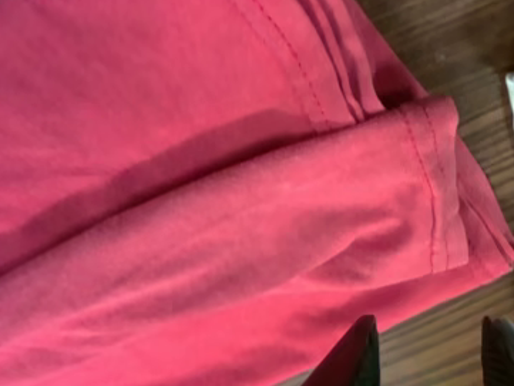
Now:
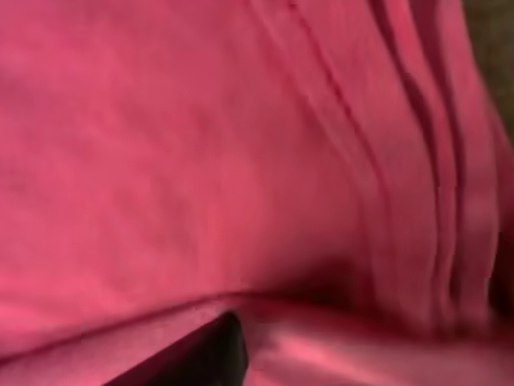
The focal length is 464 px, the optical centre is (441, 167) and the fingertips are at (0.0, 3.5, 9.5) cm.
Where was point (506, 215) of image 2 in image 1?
[376, 62]
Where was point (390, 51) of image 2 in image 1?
out of view
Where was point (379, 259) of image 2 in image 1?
[306, 99]
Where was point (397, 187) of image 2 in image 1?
[300, 47]
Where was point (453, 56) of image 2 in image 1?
out of view
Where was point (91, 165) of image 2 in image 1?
[121, 70]
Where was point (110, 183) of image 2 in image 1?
[133, 79]
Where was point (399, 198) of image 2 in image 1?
[303, 54]
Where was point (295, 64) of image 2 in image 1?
out of view
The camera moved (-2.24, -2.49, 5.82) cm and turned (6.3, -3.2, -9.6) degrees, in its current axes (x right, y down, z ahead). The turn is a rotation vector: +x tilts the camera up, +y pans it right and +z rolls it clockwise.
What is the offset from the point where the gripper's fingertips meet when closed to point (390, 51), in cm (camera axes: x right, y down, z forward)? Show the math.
In image 1: out of view, so can't triangulate
Depth by eye ≈ 7.6 cm
Right of the camera = (x - centre x) * depth / focal length = (390 - 441) * 7.6 / 464 = -0.8 cm
Down from the camera = (y - centre y) * depth / focal length = (51 - 167) * 7.6 / 464 = -1.9 cm
From the fingertips = (right, down, depth) - fingertips = (-0.8, -1.9, 7.6) - (0.0, 3.5, 9.5) = (-0.8, -5.4, -1.9) cm
Would closing now pinch that exact spot? no
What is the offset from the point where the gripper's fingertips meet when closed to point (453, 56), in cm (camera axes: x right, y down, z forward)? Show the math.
In image 1: out of view, so can't triangulate
Depth by eye ≈ 7.6 cm
Right of the camera = (x - centre x) * depth / focal length = (453 - 441) * 7.6 / 464 = 0.2 cm
Down from the camera = (y - centre y) * depth / focal length = (56 - 167) * 7.6 / 464 = -1.8 cm
From the fingertips = (right, down, depth) - fingertips = (0.2, -1.8, 7.6) - (0.0, 3.5, 9.5) = (0.2, -5.3, -1.9) cm
Would closing now pinch that exact spot? no
